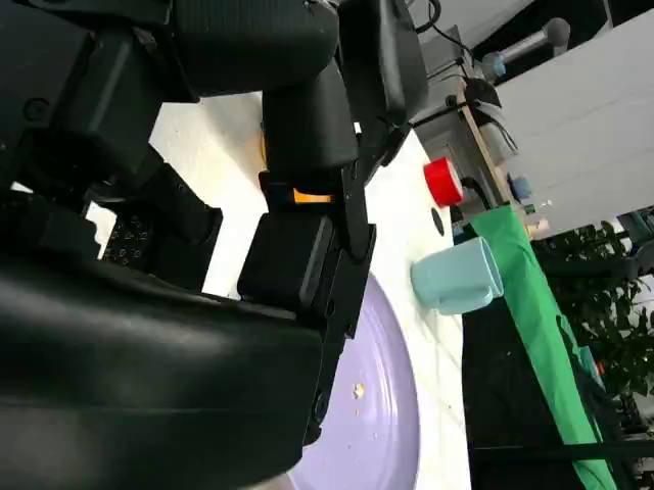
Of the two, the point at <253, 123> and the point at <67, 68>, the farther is the point at <253, 123>.
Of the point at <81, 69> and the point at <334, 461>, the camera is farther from the point at <334, 461>.
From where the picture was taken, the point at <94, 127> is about 0.062 m away.
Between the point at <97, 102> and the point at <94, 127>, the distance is 0.004 m.
